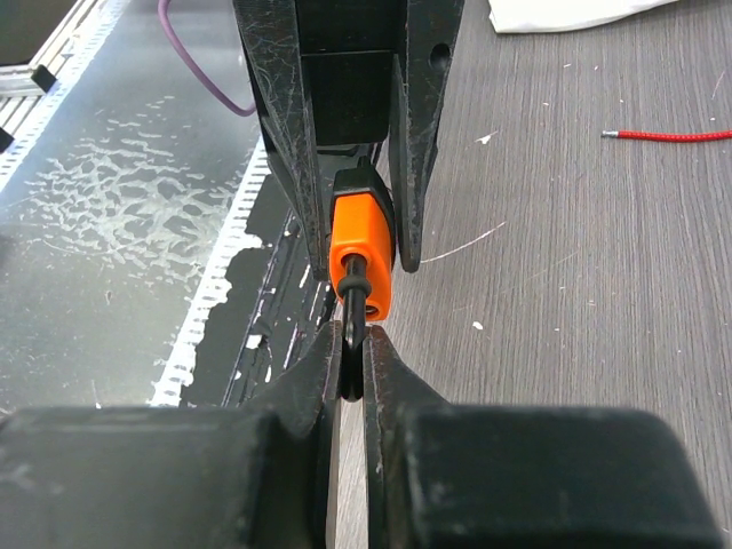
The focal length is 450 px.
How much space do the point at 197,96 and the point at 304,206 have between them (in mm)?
471

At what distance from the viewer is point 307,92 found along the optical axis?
0.546ft

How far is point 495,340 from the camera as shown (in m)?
0.335

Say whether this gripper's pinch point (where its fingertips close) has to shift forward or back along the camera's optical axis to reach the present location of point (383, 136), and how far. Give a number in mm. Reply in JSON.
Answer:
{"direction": "forward", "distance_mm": 71}

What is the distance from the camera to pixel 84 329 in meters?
0.423

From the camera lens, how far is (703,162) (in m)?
0.363

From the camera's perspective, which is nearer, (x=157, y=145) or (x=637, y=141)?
(x=637, y=141)

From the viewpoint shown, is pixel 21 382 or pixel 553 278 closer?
pixel 553 278

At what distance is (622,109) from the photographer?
1.332 feet

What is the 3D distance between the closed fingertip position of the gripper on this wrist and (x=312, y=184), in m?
0.058

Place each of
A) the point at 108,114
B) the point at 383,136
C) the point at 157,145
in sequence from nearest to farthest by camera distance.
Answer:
the point at 383,136, the point at 157,145, the point at 108,114

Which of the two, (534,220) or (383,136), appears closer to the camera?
(383,136)

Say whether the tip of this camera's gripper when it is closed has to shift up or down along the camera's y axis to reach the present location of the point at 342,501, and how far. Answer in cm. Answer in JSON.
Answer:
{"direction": "down", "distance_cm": 13.5}

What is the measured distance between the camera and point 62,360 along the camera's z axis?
1.351ft

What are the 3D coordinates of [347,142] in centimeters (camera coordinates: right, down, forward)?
(-0.6, -6.8, 22.1)

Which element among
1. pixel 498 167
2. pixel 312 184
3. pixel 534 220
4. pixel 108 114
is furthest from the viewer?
pixel 108 114

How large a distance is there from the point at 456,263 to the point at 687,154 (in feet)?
0.698

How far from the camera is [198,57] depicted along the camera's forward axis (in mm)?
595

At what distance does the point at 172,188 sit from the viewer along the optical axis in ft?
1.598

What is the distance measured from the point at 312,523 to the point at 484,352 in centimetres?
28.1

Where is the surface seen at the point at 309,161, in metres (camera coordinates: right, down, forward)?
(-0.019, -0.044, 0.166)

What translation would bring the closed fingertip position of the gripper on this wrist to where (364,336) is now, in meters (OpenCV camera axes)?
(0.003, -0.001, -0.019)

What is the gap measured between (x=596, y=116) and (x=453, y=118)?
0.427ft

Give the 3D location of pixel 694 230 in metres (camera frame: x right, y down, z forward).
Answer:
(0.256, -0.038, 0.339)

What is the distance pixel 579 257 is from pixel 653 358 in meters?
0.089

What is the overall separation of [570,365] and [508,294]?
0.223ft

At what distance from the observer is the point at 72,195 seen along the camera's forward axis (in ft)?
1.706
